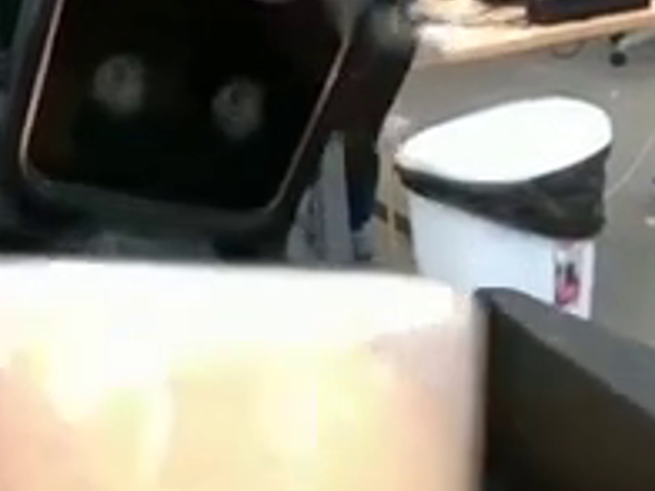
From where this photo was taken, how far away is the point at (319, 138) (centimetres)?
17.2 centimetres
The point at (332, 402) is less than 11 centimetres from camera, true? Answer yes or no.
yes
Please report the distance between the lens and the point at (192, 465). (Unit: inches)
2.9 inches
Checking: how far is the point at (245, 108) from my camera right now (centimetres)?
16.5 centimetres
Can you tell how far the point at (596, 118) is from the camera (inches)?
96.7 inches
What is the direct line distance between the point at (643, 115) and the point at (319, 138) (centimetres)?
422.1 centimetres
